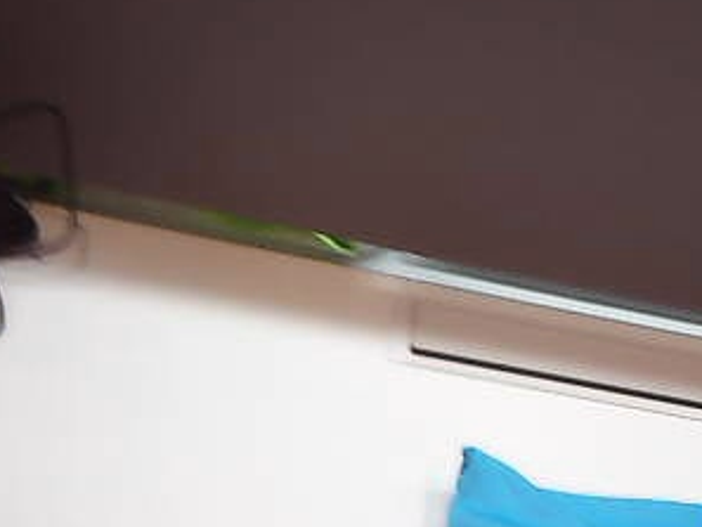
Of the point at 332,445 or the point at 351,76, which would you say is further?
the point at 351,76

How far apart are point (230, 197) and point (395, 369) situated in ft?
0.671

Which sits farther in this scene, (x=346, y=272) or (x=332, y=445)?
(x=346, y=272)

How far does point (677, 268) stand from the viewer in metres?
0.738

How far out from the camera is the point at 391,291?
2.423 feet

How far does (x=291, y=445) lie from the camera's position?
1.694ft

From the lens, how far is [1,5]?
0.722 meters

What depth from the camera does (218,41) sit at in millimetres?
712

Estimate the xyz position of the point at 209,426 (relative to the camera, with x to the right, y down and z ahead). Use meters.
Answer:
(-0.067, 0.078, 0.522)

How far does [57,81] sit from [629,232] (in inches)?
15.13

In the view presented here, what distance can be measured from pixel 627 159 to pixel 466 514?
340 millimetres

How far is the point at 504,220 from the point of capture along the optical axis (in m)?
0.739

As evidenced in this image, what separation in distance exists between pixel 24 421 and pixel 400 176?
0.320 meters

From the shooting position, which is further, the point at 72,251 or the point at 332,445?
the point at 72,251

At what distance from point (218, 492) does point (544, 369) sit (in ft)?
0.847

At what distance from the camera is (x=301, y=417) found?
1.787ft

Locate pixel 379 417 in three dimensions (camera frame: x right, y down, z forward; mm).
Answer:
(14, 80, 558)

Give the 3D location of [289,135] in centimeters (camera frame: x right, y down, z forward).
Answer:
(-3.9, -8.3, 73.3)

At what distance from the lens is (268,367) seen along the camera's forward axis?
593mm

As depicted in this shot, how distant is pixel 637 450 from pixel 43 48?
44.5cm

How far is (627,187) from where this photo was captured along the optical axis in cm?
71.7
